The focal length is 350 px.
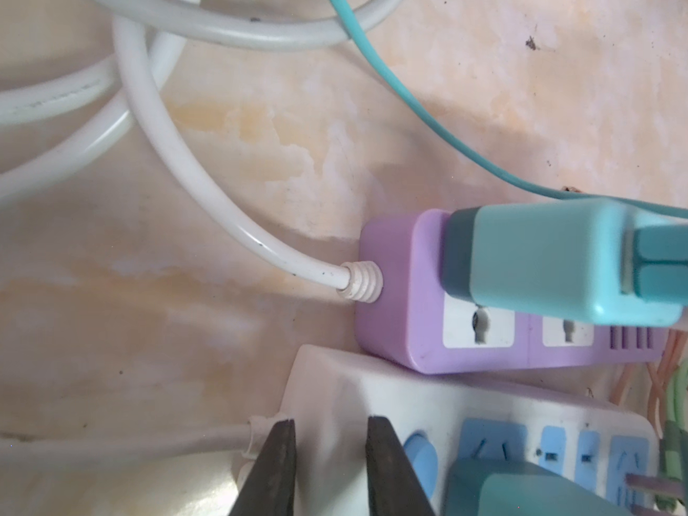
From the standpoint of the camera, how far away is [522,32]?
0.598ft

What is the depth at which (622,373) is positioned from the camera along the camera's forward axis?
22.4 centimetres

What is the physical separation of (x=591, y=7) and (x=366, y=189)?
0.200m

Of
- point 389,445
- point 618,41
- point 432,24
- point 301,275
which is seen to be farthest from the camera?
point 618,41

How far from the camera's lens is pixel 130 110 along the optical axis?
0.083m

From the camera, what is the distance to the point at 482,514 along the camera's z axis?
0.105 meters

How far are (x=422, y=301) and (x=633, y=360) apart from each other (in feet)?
0.418

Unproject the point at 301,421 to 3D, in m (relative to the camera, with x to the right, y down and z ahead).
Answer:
(-0.013, 0.045, 0.106)

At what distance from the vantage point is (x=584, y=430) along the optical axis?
15.3cm

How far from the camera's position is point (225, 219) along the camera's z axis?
3.50 inches

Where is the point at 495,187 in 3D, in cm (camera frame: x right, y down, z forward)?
(7.3, -3.2, 17.2)

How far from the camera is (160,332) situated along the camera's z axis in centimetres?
10.2

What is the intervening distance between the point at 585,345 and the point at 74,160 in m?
0.187

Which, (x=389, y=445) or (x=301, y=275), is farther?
(x=301, y=275)

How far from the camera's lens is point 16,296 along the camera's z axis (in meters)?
0.086

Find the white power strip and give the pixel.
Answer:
(419,404)

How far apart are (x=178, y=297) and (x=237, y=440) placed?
0.151ft

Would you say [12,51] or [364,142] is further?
[364,142]
